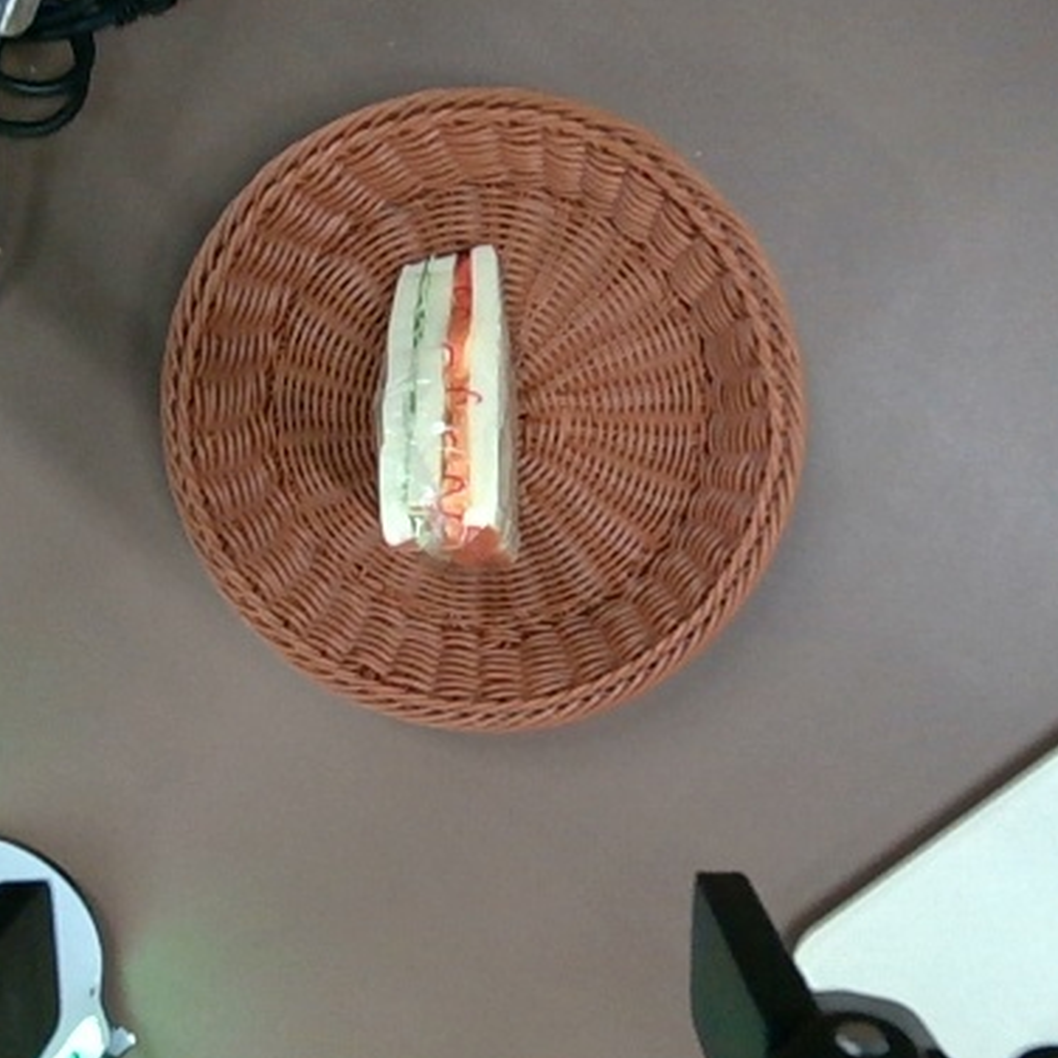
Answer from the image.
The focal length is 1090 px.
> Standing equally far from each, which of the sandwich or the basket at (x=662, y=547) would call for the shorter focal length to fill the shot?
the basket
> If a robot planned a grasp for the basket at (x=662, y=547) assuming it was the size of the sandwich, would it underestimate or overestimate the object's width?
underestimate
